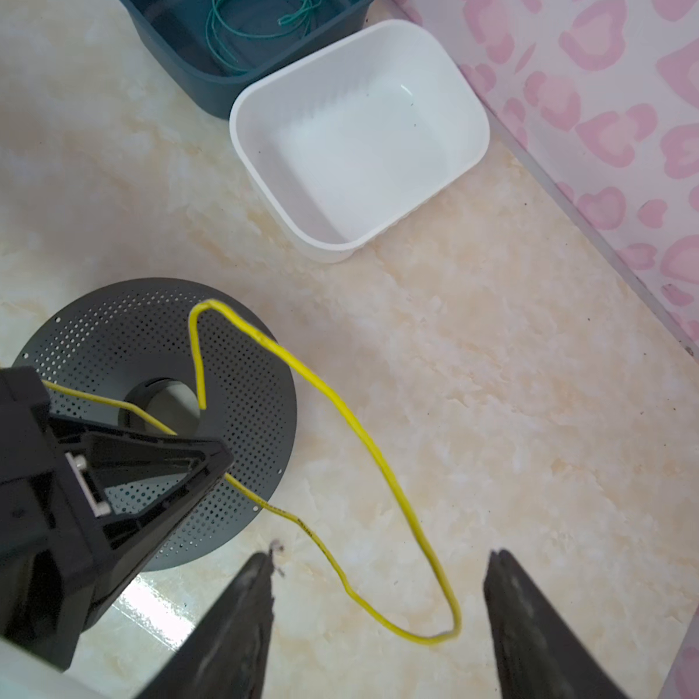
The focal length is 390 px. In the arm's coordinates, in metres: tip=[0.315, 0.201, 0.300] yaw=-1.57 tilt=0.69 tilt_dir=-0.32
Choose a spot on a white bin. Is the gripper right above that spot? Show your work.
White bin: at (360, 129)
Going straight down, the gripper lands at: (296, 466)
Offset right in the picture ≈ 0.057 m
Offset up in the picture ≈ 0.344 m
Picture right, in the arm's axes = (cos(yaw), sin(yaw)) = (cos(-1.57), sin(-1.57)) = (0.001, -1.000)
Picture up, in the arm's axes = (-sin(yaw), cos(yaw)) = (1.000, 0.001)
Move = offset right × picture right + offset up × picture up = 0.057 × (0.001, -1.000) + 0.344 × (1.000, 0.001) = (0.344, -0.057) m
New position = tip + move = (0.315, 0.201) + (0.344, -0.057) = (0.659, 0.144) m
Length of the move = √(0.344² + (-0.057)²) = 0.349 m
Lined up (within 0.02 m)? 0.349 ≥ 0.02, so no
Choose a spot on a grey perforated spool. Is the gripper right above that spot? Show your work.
Grey perforated spool: at (112, 343)
Going straight down, the gripper lands at: (296, 466)
Offset right in the picture ≈ -0.141 m
Offset up in the picture ≈ 0.091 m
Picture right, in the arm's axes = (cos(yaw), sin(yaw)) = (cos(-1.57), sin(-1.57)) = (0.001, -1.000)
Picture up, in the arm's axes = (-sin(yaw), cos(yaw)) = (1.000, 0.001)
Move = offset right × picture right + offset up × picture up = -0.141 × (0.001, -1.000) + 0.091 × (1.000, 0.001) = (0.091, 0.141) m
New position = tip + move = (0.315, 0.201) + (0.091, 0.141) = (0.406, 0.342) m
Length of the move = √(0.091² + 0.141²) = 0.168 m
Lined up (within 0.02 m)? 0.168 ≥ 0.02, so no
